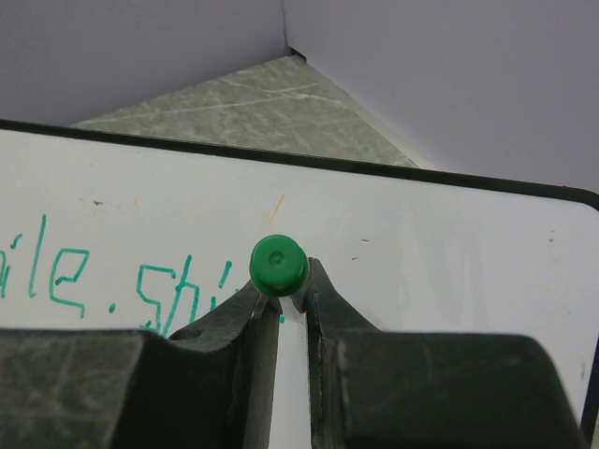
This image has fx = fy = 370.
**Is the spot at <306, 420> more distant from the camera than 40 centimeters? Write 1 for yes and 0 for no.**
0

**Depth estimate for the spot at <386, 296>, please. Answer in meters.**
roughly 0.175 meters

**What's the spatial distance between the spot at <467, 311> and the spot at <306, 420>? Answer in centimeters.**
roughly 9.8 centimeters

